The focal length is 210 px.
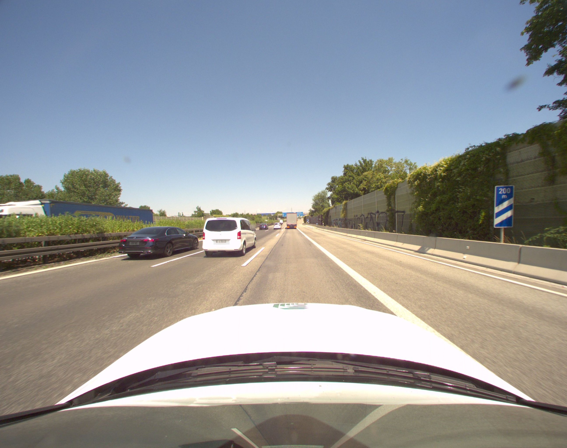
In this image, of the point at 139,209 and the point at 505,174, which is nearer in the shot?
the point at 505,174

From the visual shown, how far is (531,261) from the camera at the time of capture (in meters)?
5.88

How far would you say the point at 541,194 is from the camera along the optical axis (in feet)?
24.0

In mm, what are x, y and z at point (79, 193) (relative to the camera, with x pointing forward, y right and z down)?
(39862, -39167, -5404)

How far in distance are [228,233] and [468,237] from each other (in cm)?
1056

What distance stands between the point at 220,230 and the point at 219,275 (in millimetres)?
2343

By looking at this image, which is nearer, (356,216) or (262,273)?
(262,273)

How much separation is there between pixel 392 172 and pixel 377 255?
22.3m

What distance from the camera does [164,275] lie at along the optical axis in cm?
651

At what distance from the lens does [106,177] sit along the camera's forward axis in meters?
43.8

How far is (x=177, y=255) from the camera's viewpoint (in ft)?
35.7

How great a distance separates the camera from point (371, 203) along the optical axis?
2256cm

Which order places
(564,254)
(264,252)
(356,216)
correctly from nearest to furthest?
(564,254) < (264,252) < (356,216)

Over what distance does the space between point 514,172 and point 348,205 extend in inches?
933

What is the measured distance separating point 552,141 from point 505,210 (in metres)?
2.41

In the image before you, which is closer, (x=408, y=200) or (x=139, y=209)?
(x=408, y=200)

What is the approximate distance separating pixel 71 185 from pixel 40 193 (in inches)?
520

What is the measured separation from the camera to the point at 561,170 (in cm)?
663

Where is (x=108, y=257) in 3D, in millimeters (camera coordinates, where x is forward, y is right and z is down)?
(7367, -6213, 1196)

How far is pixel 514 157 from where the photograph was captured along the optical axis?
320 inches

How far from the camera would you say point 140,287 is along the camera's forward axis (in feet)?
17.1

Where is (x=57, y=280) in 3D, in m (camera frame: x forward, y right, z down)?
(6.07, -6.57, 1.63)

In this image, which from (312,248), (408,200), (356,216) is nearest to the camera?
(312,248)
